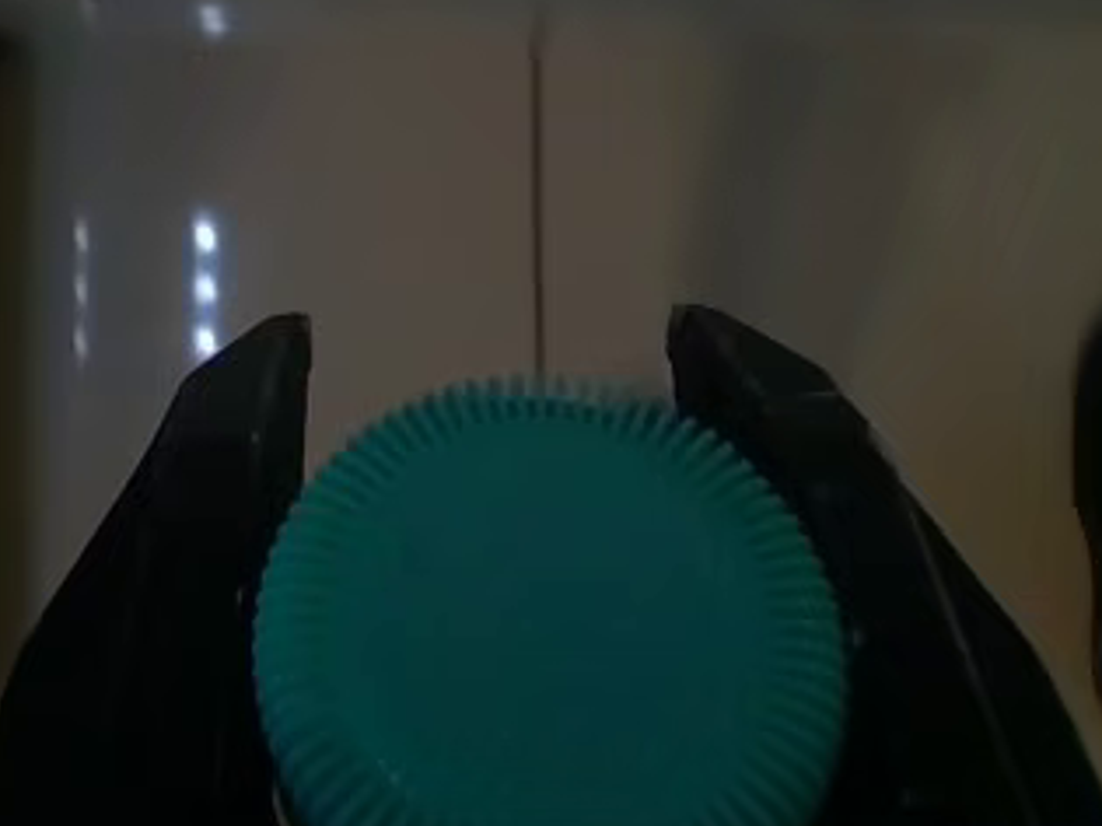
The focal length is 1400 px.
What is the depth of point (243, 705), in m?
0.072
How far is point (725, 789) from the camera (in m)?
0.064
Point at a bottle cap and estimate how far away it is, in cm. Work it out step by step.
Position in the image: (547, 694)
Endpoints: (260, 696), (844, 696)
Apparent span = 844 - 260 = 584 px
Physical span ≈ 2.8 cm
Distance = focal length · physical span / apparent span = 1400 · 2.8 / 584 = 6.7 cm
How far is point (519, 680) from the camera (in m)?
0.067
